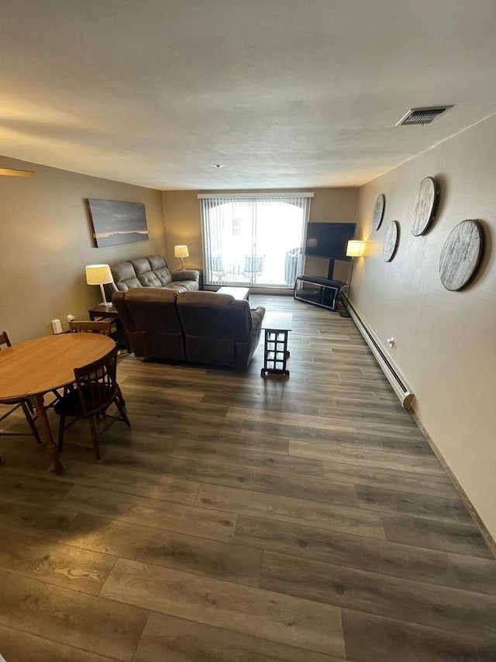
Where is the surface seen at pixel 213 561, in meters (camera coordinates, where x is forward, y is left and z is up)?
(1.42, 0.19, -1.24)

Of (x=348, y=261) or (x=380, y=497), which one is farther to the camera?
(x=348, y=261)

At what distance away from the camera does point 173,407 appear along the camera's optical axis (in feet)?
8.55

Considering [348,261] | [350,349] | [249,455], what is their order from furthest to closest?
[348,261] > [350,349] > [249,455]

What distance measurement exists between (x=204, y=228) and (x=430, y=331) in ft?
18.8

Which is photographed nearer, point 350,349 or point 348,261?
point 350,349

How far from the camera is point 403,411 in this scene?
2.53 meters

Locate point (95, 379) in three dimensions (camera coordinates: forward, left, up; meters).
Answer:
(2.00, 1.16, -0.37)

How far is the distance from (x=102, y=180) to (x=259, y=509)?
210 inches

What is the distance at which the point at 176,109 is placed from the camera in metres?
1.66

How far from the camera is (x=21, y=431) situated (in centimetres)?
229

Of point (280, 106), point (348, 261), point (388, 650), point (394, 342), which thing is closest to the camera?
point (388, 650)

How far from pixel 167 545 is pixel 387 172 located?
4.84 metres

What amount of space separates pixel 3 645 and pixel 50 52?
99.0 inches

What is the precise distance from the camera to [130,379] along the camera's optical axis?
307 cm

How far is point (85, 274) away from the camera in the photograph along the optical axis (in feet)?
13.6

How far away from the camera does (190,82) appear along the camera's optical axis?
4.36 ft

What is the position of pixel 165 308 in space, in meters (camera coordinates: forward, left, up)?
(2.91, 0.92, 0.25)

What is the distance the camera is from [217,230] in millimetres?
6590

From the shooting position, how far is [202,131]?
6.90 feet

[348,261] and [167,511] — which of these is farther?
[348,261]

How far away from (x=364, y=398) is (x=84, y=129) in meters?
3.45

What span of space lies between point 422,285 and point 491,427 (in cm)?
135
